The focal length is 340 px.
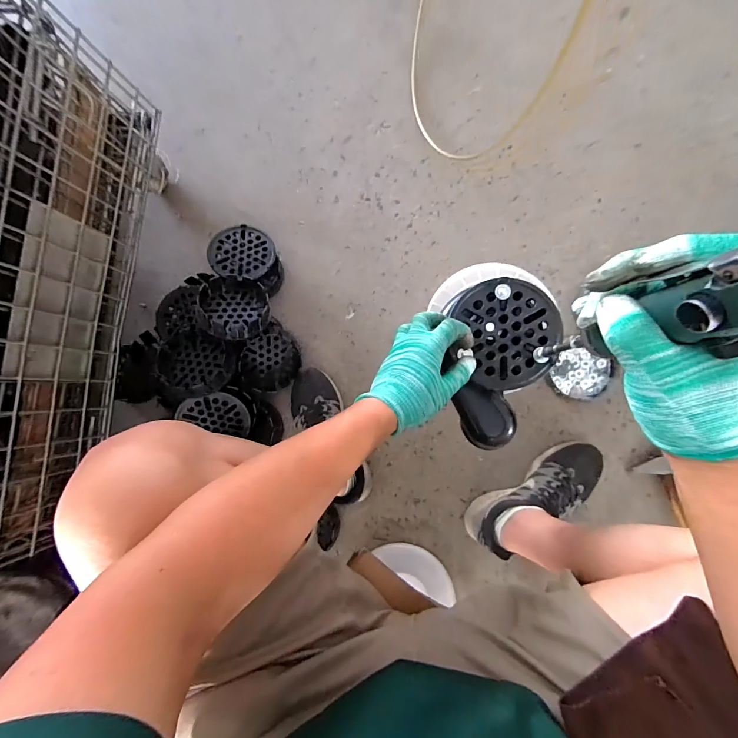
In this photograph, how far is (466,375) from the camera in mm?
398

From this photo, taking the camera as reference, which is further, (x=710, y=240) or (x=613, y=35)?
(x=613, y=35)

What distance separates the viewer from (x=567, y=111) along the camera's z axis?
2.340 feet

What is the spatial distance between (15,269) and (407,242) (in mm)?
639

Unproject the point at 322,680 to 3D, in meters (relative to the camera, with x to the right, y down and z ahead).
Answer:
(-0.042, 0.285, 0.314)

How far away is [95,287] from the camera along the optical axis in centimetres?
56.0

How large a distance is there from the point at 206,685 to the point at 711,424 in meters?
0.41

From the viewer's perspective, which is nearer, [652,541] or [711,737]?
[711,737]

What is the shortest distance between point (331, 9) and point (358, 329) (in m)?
0.72

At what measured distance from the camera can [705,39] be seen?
2.244 ft

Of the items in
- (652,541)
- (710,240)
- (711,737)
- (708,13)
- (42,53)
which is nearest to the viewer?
(710,240)

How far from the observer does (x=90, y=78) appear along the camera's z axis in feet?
1.74

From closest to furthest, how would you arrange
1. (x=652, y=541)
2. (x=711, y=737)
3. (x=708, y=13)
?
(x=711, y=737)
(x=652, y=541)
(x=708, y=13)

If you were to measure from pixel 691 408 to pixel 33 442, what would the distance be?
0.78 m

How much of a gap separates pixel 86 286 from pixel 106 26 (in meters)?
0.64

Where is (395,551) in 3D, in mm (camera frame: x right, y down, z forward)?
(59, 401, 752)

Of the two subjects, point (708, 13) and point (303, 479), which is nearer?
point (303, 479)

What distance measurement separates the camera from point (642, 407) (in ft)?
0.73

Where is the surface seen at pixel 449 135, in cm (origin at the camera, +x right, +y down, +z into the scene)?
(17.2, -50.1, 73.4)

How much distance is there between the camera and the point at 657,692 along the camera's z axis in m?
0.28

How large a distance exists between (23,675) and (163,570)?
64 mm

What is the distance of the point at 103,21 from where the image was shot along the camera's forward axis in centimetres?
73.3

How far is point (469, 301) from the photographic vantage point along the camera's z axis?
0.43m
